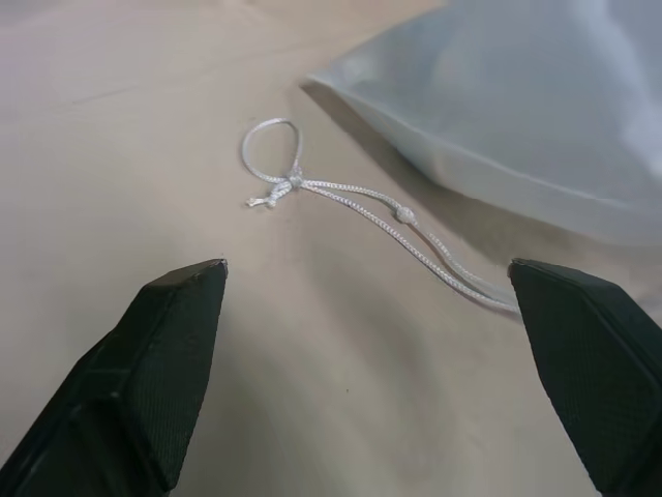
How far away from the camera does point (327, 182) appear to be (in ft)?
0.68

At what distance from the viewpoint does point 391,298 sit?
0.552 feet

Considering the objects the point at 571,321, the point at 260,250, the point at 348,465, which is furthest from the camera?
the point at 260,250

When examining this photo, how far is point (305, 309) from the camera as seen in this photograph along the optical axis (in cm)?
15.9

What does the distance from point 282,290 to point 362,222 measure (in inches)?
2.16

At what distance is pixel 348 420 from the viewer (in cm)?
13.5

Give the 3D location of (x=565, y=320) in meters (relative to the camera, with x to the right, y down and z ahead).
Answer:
(0.045, 0.014, 0.078)

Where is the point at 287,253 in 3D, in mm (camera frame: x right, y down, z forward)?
(-19, 1, 176)

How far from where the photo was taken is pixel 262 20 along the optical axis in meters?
0.32

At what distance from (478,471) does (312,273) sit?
9.2 cm

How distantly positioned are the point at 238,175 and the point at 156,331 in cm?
14.8

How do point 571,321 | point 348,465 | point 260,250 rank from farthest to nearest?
point 260,250 > point 348,465 > point 571,321

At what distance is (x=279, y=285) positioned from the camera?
0.17 meters

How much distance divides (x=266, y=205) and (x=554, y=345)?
0.462ft

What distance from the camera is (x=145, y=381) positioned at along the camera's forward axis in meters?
0.06

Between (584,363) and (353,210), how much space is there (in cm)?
13.7

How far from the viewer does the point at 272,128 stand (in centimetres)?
23.1

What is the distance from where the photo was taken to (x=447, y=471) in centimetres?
12.9

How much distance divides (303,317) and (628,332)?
110mm

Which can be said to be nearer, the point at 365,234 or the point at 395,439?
the point at 395,439

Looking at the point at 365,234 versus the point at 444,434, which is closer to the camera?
the point at 444,434

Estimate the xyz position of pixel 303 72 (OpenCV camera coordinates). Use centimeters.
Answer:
(-1.9, -11.9, 27.2)
